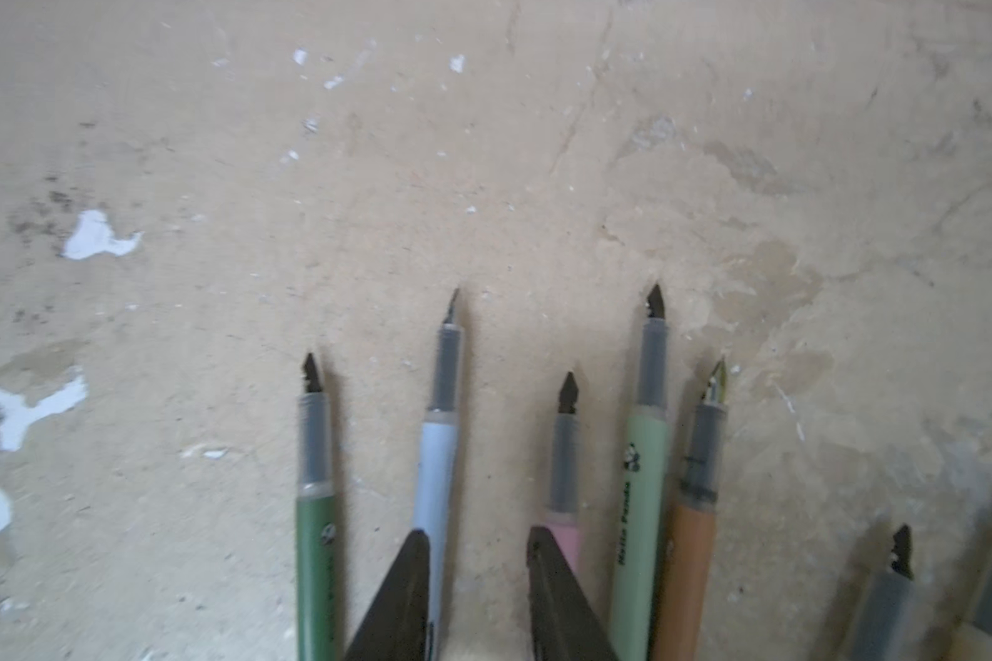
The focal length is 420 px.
Query: Please find the distance between the blue pen seen at [436, 481] and the gripper's fingertips. Measure in cm.
Result: Approx. 3.7cm
Query: Please find the distance between the pink pen seen at [570, 530] and the gripper's fingertips. Measure in cm.
Result: Approx. 4.9cm
